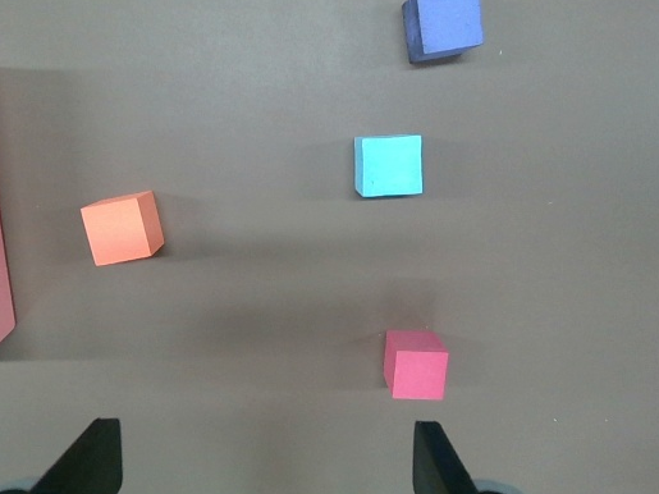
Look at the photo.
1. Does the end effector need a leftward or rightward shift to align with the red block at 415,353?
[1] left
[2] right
2
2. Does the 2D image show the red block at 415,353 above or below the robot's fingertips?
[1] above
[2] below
1
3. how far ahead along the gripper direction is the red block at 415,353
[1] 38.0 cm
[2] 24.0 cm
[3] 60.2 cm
1
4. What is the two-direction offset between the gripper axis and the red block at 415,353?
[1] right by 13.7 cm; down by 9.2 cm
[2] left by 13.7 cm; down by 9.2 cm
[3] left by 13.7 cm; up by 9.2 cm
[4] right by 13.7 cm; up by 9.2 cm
1
